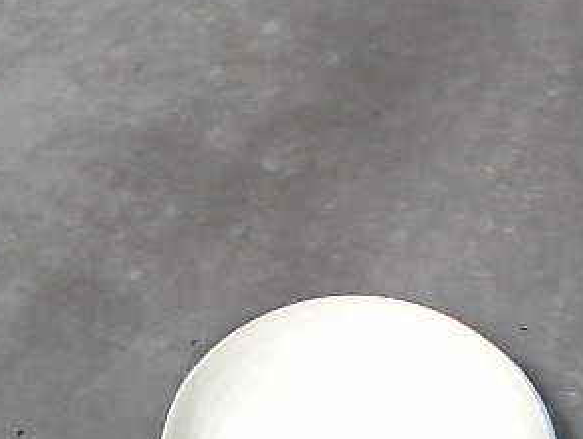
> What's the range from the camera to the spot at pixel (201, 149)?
70.2 cm
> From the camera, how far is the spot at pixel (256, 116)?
72.0 cm
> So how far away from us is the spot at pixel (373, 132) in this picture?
68.6 cm
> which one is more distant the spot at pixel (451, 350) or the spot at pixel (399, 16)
the spot at pixel (399, 16)
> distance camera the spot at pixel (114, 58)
81.0 cm
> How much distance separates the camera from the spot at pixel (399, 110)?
69.9 cm
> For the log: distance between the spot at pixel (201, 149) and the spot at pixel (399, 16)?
21.7 cm
